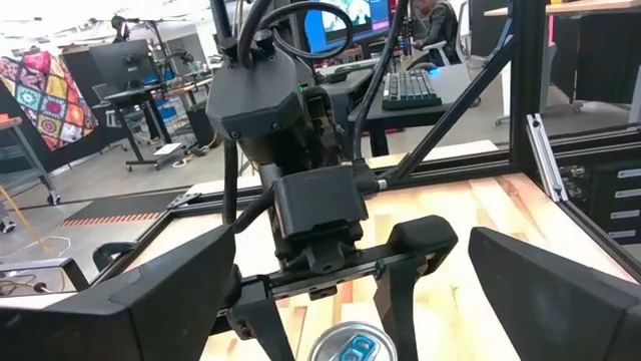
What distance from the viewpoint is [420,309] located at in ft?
1.195

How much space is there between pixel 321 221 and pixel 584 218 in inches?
17.40

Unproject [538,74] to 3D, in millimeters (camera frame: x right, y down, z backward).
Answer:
(337, -170, -503)

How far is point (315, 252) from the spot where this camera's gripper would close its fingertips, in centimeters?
9.6

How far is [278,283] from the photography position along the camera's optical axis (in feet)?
0.670

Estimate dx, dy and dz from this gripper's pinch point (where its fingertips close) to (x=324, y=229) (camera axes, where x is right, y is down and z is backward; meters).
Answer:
(-0.010, 0.008, -0.082)

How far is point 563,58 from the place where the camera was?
2.955 m

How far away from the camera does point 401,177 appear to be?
0.613m

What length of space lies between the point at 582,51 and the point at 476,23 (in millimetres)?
1170

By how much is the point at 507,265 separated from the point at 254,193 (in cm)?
65.9

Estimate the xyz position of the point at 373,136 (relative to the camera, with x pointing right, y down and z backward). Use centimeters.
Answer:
(14.6, -13.6, -95.2)

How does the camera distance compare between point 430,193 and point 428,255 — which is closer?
point 428,255

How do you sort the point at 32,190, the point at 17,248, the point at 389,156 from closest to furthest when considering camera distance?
the point at 389,156 < the point at 17,248 < the point at 32,190

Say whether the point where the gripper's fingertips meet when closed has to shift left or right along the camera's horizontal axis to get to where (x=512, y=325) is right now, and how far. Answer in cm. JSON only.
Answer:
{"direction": "right", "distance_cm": 4.1}

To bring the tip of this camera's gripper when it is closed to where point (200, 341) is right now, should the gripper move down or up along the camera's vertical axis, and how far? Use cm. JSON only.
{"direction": "down", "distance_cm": 2.2}

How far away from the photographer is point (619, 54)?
8.094 ft

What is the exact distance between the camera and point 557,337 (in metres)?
0.072

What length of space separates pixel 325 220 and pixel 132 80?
14.523 feet

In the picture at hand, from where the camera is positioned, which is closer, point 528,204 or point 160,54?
point 528,204

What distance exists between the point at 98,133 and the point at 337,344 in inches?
239.58

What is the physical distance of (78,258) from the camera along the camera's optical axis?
2.403m

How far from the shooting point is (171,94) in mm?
4354

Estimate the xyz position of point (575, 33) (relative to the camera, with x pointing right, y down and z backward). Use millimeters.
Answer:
(2164, -1285, -2753)

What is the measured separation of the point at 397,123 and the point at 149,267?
2.812 feet

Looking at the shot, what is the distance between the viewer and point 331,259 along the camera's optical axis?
20.1cm

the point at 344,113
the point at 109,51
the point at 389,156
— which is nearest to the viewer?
the point at 389,156

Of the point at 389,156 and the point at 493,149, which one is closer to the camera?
the point at 493,149
